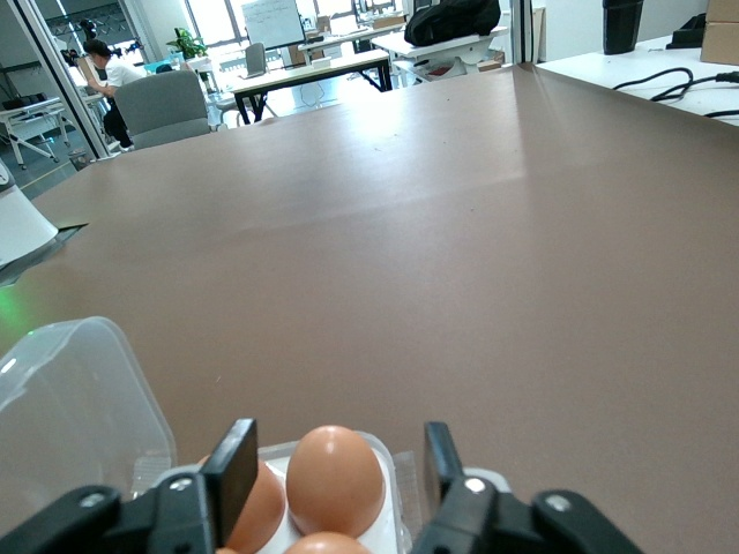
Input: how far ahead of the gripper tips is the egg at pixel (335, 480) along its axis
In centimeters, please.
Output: 0.6 cm
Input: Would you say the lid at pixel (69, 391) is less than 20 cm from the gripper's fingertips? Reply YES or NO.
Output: YES
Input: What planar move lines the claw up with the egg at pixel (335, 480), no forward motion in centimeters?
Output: left by 0.3 cm and down by 1.9 cm
